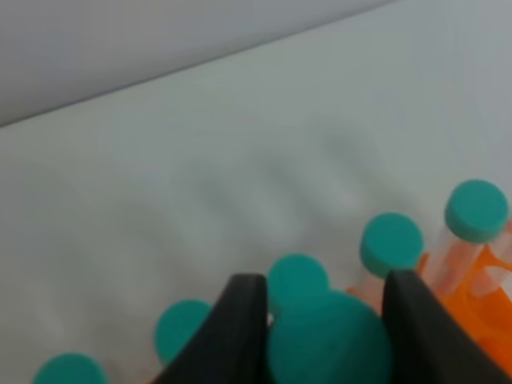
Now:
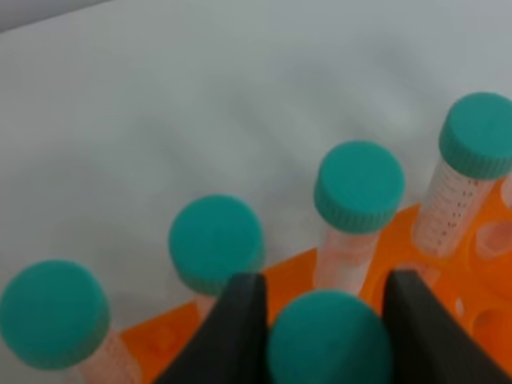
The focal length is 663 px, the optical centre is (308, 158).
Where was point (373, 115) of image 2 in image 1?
[326, 201]
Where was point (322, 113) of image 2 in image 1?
[283, 200]
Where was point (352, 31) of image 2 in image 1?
[309, 127]
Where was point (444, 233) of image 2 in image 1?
hidden
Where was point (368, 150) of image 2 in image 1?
[305, 261]
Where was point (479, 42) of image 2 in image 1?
[416, 135]
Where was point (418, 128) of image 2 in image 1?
[364, 213]
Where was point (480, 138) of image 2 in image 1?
[389, 250]
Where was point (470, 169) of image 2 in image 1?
[383, 272]
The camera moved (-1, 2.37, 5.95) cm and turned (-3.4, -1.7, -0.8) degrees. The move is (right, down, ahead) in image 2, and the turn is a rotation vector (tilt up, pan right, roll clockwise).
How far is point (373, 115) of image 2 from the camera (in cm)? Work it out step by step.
Same point in image 1: (326, 201)
Lens distortion: small
With the camera's turn undone = (326, 201) rotated by (3.4, 1.7, 0.8) degrees = (345, 162)
Parallax in y = 162 − 115 = 47 px
Pixels from centre = 162 − 158 = 4 px
Depth = (focal length × move down − pixels from centre × move ahead) / parallax = (663 × 2.37 − 4 × 5.95) / 47 = (1571.31 − 23.8) / 47 = 1547.51 / 47 = 32.9 cm
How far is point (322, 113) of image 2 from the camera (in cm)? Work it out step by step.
Same point in image 1: (283, 200)
Lens distortion: small
With the camera's turn undone = (283, 200) rotated by (3.4, 1.7, 0.8) degrees = (302, 160)
Parallax in y = 160 − 113 = 47 px
Pixels from centre = 160 − 158 = 2 px
Depth = (focal length × move down − pixels from centre × move ahead) / parallax = (663 × 2.37 − 2 × 5.95) / 47 = (1571.31 − 11.9) / 47 = 1559.41 / 47 = 33.2 cm
